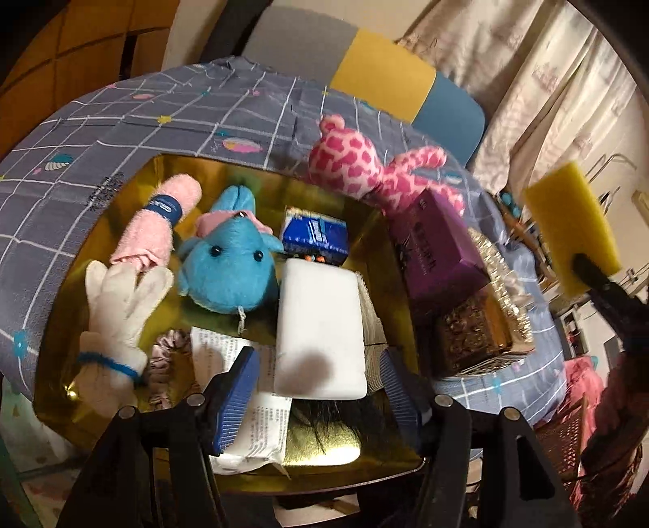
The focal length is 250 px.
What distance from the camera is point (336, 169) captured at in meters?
0.278

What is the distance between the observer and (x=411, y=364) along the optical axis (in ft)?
0.619

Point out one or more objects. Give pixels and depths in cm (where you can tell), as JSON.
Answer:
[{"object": "blue plush", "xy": [229, 264], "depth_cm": 16.2}, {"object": "white foam block", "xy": [321, 329], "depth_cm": 16.0}, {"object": "gold box", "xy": [102, 232]}]

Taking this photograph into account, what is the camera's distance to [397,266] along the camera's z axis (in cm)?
23.8

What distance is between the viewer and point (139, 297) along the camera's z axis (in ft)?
0.479

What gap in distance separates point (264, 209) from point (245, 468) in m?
0.258

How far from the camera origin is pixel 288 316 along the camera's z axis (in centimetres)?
15.6

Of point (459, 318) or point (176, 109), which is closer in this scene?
point (459, 318)

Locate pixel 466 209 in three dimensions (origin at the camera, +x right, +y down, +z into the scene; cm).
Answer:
(45.7, -23.0, 65.0)

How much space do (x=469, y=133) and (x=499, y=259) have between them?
102.3 cm

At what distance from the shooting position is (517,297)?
8.56 inches

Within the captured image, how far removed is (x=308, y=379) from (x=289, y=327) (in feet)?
0.113

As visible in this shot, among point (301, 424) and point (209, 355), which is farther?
point (301, 424)

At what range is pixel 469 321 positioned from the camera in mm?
215

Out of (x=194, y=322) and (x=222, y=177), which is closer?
(x=194, y=322)

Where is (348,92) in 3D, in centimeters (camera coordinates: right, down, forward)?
(11.5, -74.3, 76.0)

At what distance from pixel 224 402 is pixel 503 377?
429 mm

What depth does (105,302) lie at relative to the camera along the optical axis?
0.121 m
